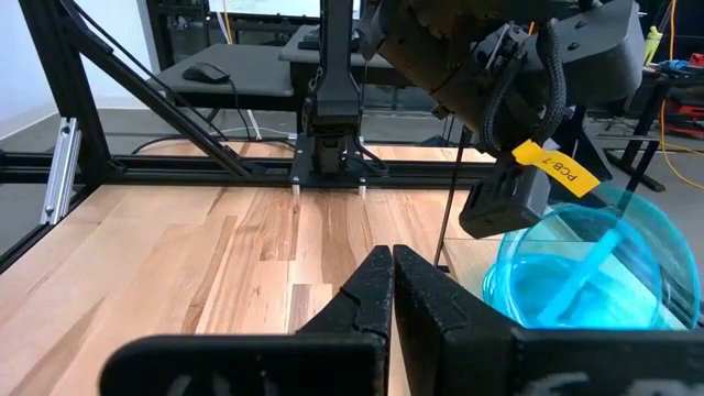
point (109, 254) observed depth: 415 millimeters.
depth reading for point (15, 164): 543 millimeters.
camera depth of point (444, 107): 252 millimeters.
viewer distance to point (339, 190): 581 millimeters.
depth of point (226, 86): 819 millimeters.
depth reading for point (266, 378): 36 millimeters.
